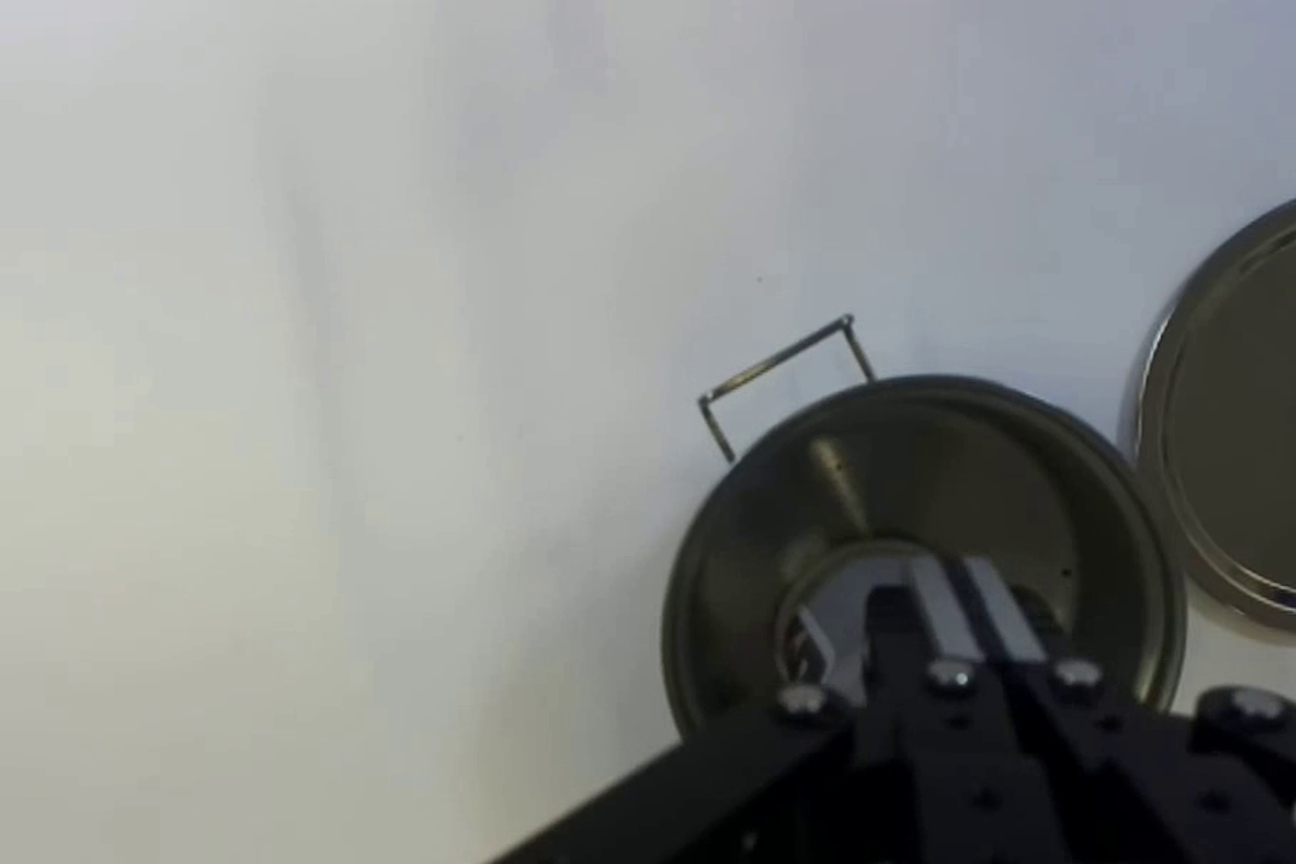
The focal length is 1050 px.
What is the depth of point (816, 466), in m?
0.214
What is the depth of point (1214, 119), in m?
0.217
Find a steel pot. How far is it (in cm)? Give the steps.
Location: (927, 465)
Opposite edges: (689, 530), (1145, 504)
Size in the image = sqrt((1145 - 689)^2 + (530 - 504)^2) = 457 px
True size: about 9.2 cm
Depth = focal length * true size / size in the image = 1050 * 9.2 / 457 = 21.1 cm
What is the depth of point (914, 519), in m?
0.218
